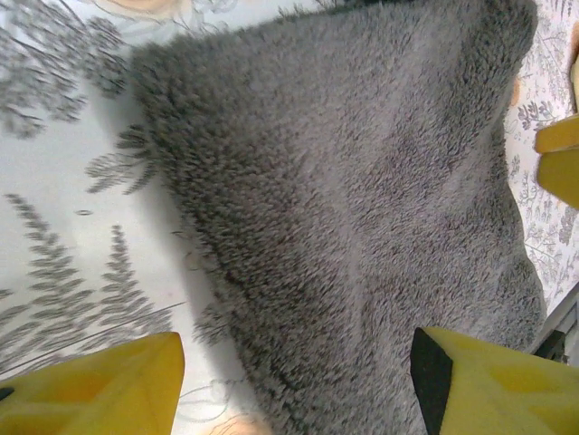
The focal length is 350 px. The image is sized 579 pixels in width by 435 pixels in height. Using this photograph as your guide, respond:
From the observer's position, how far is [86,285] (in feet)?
0.359

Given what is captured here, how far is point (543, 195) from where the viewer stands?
36.1cm

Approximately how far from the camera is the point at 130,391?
0.067m

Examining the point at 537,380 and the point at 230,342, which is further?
the point at 230,342

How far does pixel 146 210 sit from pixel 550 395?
4.54 inches

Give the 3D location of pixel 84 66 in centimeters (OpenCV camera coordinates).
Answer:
(-6.2, -4.5, 10.4)

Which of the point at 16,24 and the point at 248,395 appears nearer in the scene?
the point at 16,24

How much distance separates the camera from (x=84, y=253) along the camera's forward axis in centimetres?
10.8

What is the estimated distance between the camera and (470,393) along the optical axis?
0.208 feet

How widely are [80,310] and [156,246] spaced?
0.030 m

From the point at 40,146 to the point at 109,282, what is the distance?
45 mm

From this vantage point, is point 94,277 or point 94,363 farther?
point 94,277

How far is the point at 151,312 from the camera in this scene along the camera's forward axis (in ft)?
0.403

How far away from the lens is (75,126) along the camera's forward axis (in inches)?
4.09

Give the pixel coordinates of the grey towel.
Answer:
(362, 208)

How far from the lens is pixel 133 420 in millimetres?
68

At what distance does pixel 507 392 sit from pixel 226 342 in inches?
4.17

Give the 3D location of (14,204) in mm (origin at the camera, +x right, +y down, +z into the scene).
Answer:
(-77, -4, 97)
